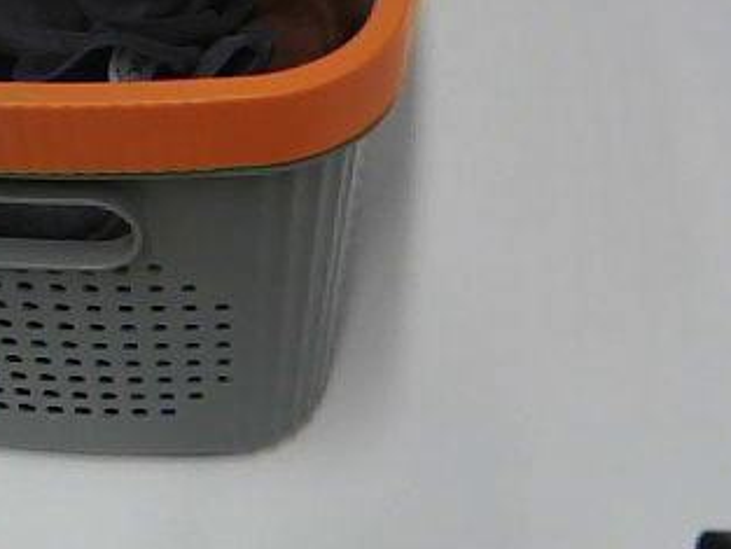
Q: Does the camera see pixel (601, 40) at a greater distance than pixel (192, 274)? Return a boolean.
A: true
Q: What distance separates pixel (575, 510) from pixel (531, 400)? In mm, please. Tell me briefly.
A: It's about 51 millimetres.
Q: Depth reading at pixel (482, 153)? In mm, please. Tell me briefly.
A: Somewhere near 570 millimetres.
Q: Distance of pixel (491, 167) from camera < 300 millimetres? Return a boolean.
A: false
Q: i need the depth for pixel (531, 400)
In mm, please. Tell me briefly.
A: The depth is 472 millimetres.
